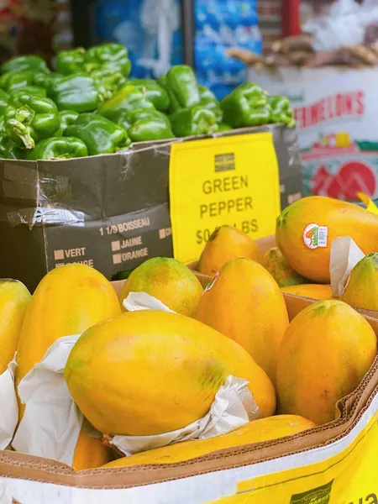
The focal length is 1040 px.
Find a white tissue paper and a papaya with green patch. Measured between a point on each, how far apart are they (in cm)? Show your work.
White tissue paper: pixel (204, 427), depth ≈ 125.4 cm
Papaya with green patch: pixel (157, 373), depth ≈ 120.0 cm
Gap across the image ≈ 9.0 cm
Depth gap = 125.4 - 120.0 = 5.4 cm
Distance = √(gap across the image² + depth gap²) = √(9.0² + 5.4²) = 10.5 cm
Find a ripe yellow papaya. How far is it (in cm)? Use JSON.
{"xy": [220, 442], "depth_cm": 122.5}
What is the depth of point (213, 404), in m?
1.25
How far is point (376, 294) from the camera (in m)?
1.52
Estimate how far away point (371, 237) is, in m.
1.77
